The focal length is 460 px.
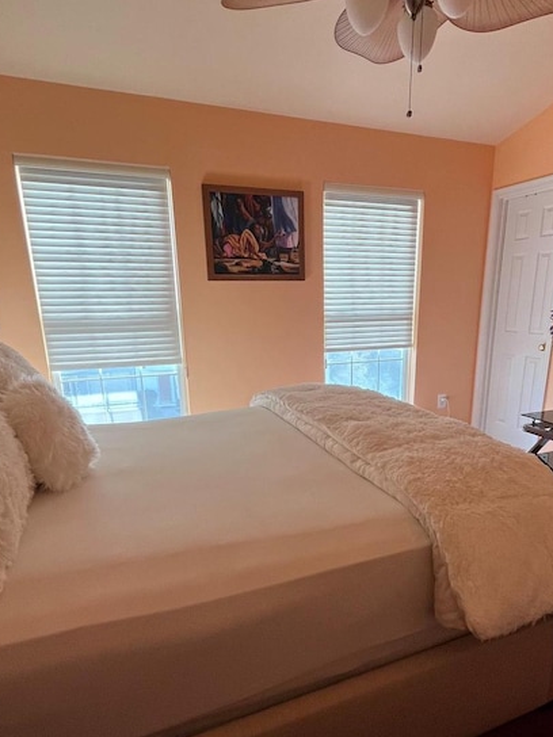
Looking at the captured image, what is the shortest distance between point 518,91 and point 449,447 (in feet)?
9.39

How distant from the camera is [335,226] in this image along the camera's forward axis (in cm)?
348

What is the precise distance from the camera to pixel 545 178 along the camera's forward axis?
3.37 m

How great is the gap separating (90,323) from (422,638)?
2.60 meters

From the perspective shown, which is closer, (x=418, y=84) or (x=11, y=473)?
(x=11, y=473)

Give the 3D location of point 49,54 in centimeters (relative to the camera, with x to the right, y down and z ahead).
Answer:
(-110, -151, 258)

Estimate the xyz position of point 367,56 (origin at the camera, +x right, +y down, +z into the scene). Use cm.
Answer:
(37, -119, 195)

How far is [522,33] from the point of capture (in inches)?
104

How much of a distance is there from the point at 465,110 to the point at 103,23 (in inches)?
89.2

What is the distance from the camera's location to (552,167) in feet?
10.9

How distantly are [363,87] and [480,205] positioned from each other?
143 centimetres

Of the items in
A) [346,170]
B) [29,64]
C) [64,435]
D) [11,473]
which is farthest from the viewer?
[346,170]

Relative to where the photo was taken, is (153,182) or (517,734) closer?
(517,734)

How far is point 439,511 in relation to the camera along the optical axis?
3.59 feet

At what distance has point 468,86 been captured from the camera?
3052 mm

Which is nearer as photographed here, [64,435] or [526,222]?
[64,435]

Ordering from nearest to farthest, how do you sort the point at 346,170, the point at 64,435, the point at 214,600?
1. the point at 214,600
2. the point at 64,435
3. the point at 346,170

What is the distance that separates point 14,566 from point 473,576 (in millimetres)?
1020

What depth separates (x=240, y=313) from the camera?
3.28 metres

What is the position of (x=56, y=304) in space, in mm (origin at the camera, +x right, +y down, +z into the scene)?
(-1301, -353, 2923)

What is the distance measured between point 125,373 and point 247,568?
2395mm

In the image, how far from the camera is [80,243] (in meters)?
2.94

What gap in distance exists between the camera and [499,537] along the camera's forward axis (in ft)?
3.48
